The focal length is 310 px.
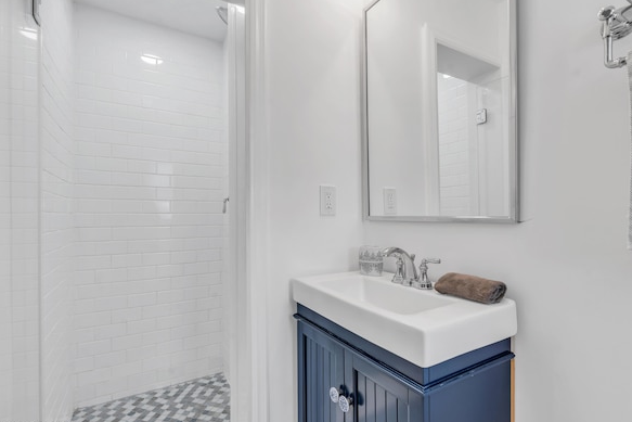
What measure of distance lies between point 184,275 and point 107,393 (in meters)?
0.84

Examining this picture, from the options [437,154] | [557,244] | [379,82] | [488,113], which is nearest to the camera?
[557,244]

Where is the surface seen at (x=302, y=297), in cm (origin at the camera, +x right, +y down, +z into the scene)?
(-5, 32, 111)

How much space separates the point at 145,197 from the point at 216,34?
1.29 metres

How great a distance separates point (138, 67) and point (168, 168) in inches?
27.4

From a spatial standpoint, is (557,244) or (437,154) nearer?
(557,244)

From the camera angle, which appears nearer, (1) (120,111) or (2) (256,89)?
(2) (256,89)

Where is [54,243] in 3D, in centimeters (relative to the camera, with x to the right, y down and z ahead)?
(-122, 15, 140)

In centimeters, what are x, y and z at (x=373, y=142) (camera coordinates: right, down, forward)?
(25, -30, 136)

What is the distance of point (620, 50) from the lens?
0.70 metres

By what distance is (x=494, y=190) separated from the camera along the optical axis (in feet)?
3.02

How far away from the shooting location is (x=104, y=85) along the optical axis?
6.48 feet

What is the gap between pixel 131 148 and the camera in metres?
2.04

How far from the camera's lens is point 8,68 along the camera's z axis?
0.91m

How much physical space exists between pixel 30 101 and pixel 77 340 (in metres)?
1.50

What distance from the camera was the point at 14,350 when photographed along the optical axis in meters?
0.91

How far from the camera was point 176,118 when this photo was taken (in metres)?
2.19

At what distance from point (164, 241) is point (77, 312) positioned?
646 mm

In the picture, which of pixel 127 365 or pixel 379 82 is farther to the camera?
pixel 127 365

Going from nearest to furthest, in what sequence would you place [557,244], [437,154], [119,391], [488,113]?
[557,244] → [488,113] → [437,154] → [119,391]

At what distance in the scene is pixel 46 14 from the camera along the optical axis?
1.28 m

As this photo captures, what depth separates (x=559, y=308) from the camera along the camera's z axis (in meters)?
0.78

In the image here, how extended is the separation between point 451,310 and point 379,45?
109cm
